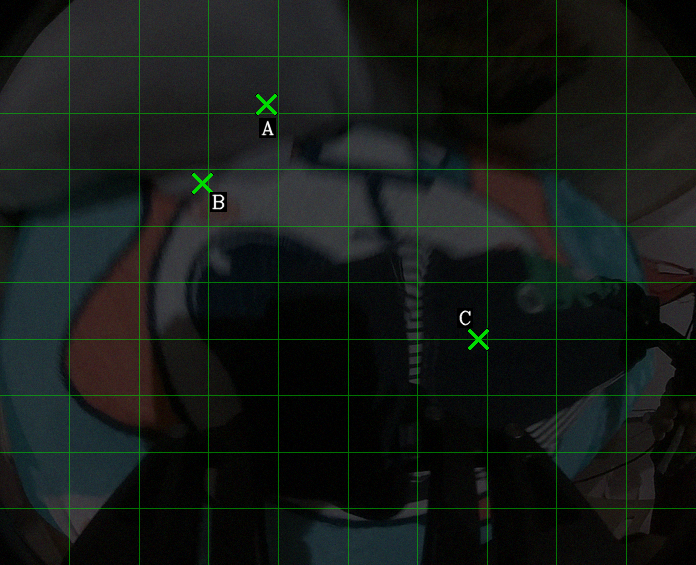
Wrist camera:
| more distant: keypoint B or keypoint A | Keypoint B |
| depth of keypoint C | 146 millimetres |
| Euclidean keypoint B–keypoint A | 68 millimetres |
